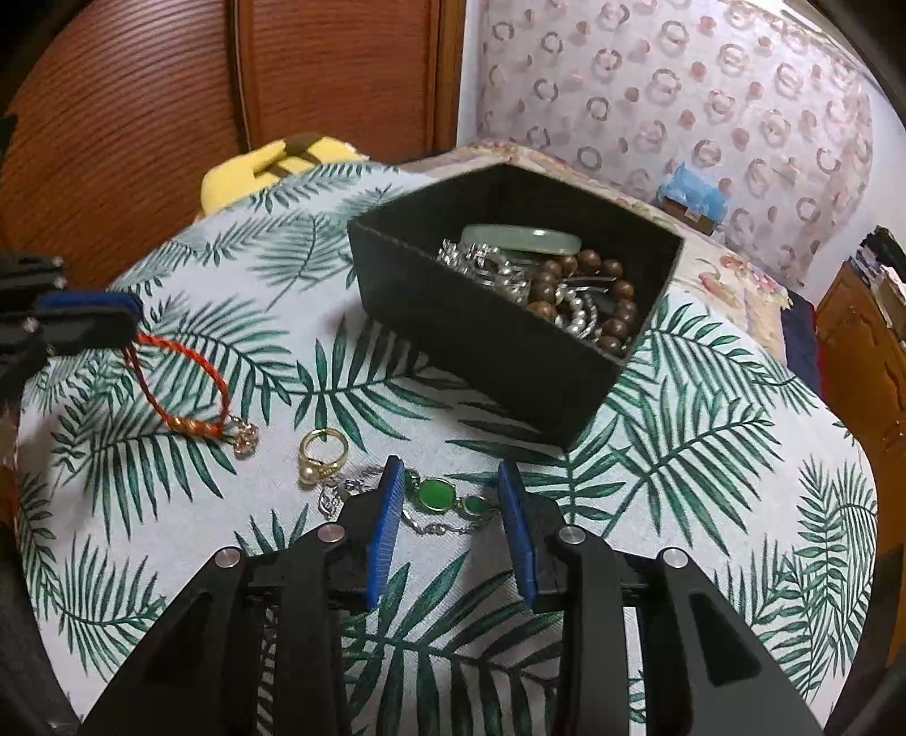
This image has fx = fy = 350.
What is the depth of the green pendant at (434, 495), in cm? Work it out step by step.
Actual size ~ 1.4 cm
Edges: (417, 495), (455, 495)
Size in pixels = 455 - 417 = 38 px
Distance = focal length * actual size / size in pixels = 350 * 1.4 / 38 = 12.9 cm
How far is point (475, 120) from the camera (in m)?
1.774
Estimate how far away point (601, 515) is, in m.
0.120
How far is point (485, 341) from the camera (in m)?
0.127
